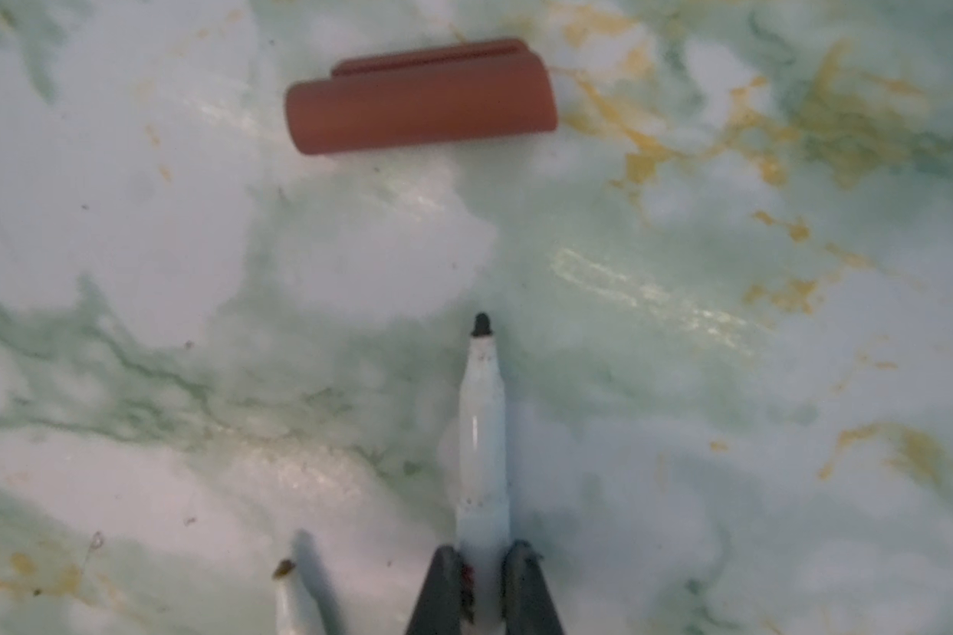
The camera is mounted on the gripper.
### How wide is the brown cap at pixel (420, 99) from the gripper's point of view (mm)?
14 mm.

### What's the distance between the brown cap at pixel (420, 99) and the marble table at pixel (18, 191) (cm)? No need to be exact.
8 cm.

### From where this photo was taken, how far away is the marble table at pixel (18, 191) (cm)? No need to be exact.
9 cm.

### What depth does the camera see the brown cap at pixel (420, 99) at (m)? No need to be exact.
0.08 m.

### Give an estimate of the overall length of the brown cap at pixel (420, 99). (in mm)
42 mm.

